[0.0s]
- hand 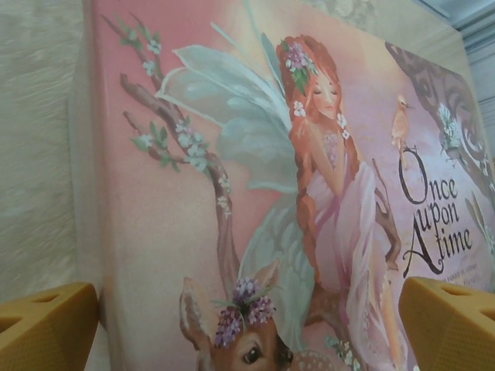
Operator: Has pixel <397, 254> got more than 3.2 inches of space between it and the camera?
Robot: Yes.
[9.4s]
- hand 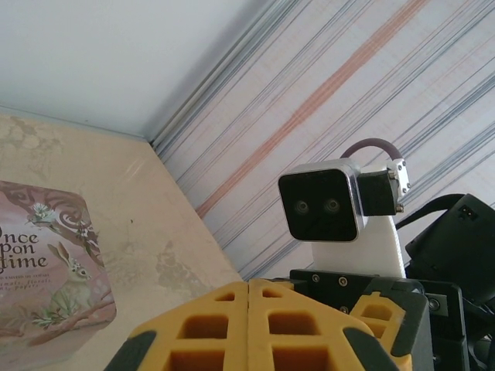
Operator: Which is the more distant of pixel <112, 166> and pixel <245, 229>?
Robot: Pixel <245, 229>.
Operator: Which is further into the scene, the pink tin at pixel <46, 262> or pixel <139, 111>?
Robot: Pixel <139, 111>.
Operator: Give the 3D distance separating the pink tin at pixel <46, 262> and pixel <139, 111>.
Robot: Roughly 23.7 inches.
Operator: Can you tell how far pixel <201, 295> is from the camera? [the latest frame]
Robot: Roughly 22.8 inches.
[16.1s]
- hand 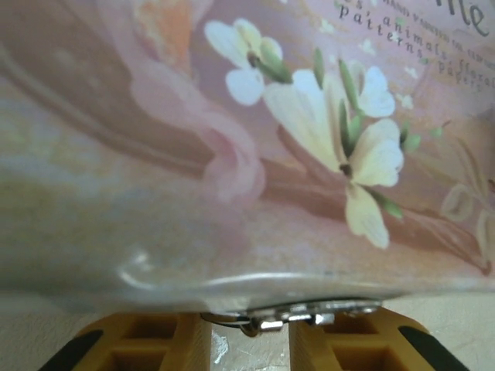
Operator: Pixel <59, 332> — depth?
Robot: Roughly 3.5 inches.
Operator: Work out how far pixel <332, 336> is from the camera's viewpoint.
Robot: Roughly 2.4 inches.
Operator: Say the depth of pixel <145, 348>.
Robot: Roughly 2.3 inches.
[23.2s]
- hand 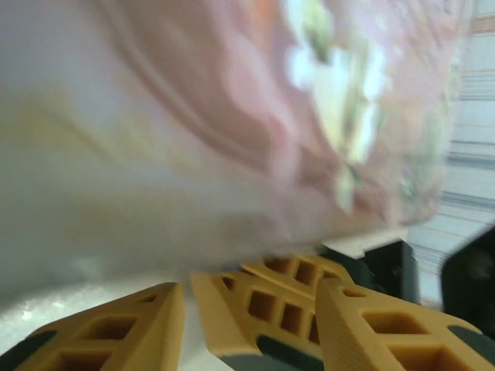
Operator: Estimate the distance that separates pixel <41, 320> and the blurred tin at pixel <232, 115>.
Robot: Roughly 4.5 inches.
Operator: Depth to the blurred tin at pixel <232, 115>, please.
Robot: Roughly 6.0 inches.
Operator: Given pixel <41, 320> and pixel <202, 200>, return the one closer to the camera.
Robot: Pixel <41, 320>.
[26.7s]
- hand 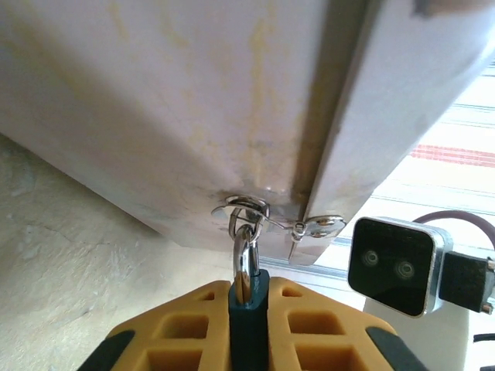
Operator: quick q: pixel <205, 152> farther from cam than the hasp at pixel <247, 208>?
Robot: No.
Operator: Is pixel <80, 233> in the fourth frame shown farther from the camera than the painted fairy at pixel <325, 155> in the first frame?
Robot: No.
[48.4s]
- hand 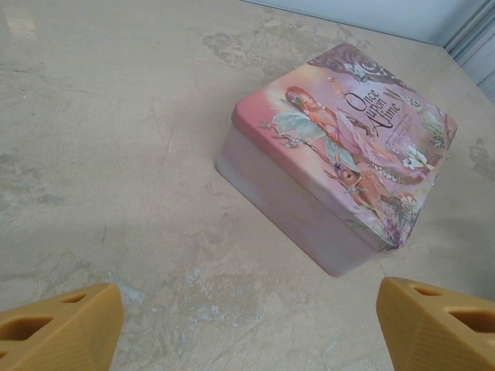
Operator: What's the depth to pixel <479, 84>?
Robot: Roughly 29.7 inches.
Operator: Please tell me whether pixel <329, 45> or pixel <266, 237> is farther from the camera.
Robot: Pixel <329, 45>.
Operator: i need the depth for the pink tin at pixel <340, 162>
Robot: Roughly 10.2 inches.
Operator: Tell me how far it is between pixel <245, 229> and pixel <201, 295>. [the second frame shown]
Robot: Roughly 9.7 inches.
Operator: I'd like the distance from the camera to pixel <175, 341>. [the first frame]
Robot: Roughly 3.2 inches.
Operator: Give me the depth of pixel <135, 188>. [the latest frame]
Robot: Roughly 11.0 inches.
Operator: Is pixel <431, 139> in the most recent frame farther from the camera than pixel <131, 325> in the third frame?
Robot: Yes.
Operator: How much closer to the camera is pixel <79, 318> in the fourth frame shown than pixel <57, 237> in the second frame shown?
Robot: 10.4 inches.
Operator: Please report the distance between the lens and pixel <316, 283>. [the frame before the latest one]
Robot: Roughly 26.4 inches.
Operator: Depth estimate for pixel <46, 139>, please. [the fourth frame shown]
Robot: Roughly 3.6 inches.
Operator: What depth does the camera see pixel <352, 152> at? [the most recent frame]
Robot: Roughly 10.7 inches.
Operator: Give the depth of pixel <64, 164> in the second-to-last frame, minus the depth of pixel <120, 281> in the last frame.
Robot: -5.7 inches.
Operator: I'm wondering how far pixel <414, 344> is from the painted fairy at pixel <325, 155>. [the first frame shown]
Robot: Roughly 2.8 inches.
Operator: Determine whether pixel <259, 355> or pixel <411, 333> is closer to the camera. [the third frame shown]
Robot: Pixel <411, 333>.
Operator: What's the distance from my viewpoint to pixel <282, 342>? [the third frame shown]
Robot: Roughly 4.9 inches.
